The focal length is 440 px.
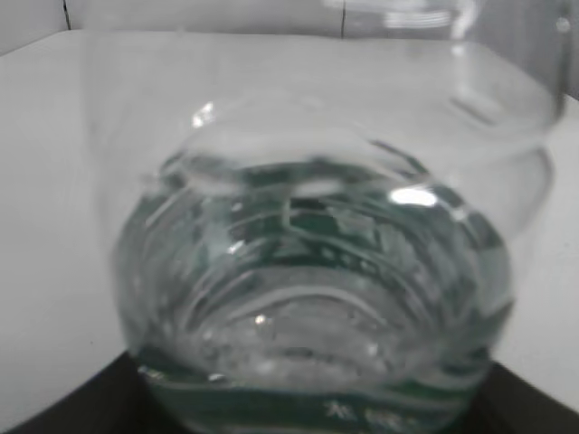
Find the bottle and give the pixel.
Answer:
[317, 297]

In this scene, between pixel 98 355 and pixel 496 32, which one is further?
pixel 496 32

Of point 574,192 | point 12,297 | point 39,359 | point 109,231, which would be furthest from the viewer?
point 574,192

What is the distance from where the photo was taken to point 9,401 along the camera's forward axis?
0.146 meters

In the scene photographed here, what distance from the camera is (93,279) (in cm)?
19.6

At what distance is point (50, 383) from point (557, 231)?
24.4cm

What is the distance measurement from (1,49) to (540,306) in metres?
0.597

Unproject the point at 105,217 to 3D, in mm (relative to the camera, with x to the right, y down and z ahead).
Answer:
(-98, 8, 239)

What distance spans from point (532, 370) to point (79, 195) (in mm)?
238

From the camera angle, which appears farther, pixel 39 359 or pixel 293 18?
pixel 293 18

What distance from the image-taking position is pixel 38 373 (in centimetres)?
15.5

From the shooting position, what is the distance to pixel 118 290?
190 mm

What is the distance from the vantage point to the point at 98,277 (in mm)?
198

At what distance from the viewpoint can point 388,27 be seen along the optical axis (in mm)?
692

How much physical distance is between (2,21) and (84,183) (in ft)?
1.275

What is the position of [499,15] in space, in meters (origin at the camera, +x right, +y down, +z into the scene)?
(0.324, -0.287, 0.691)

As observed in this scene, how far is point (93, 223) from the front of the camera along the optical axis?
0.233m

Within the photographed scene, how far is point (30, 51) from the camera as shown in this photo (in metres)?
0.544
